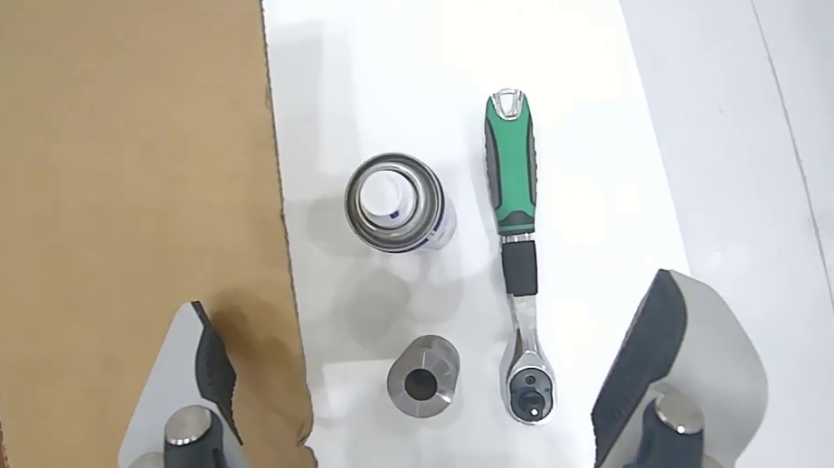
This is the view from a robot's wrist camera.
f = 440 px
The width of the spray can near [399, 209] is 45 millimeters.
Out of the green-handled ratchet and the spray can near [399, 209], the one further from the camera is the green-handled ratchet.
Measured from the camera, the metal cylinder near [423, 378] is 238 millimeters away.
